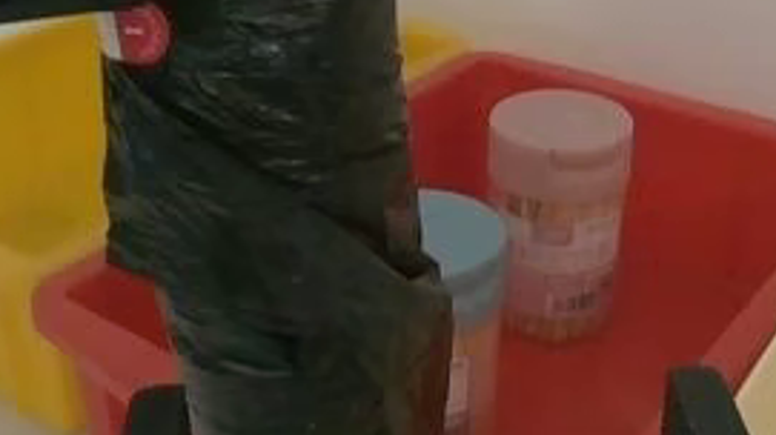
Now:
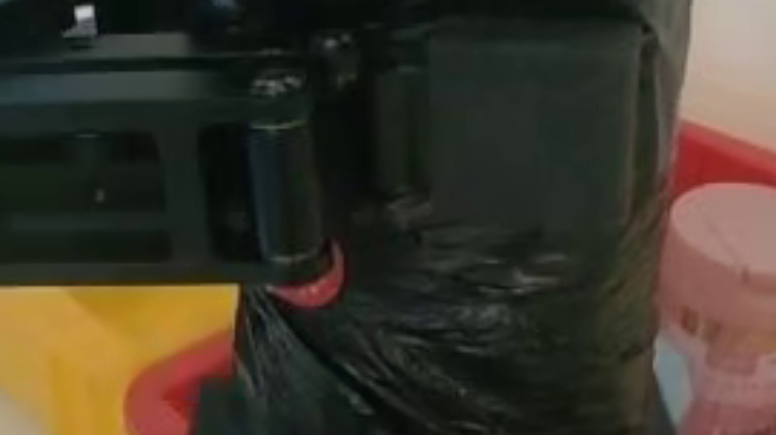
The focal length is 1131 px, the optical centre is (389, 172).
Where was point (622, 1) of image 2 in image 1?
out of view
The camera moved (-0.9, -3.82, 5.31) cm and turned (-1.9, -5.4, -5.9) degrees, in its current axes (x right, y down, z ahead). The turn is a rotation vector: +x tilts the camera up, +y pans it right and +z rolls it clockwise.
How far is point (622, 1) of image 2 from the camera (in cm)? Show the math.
In image 1: out of view, so can't triangulate
Estimated depth ~ 9.4 cm
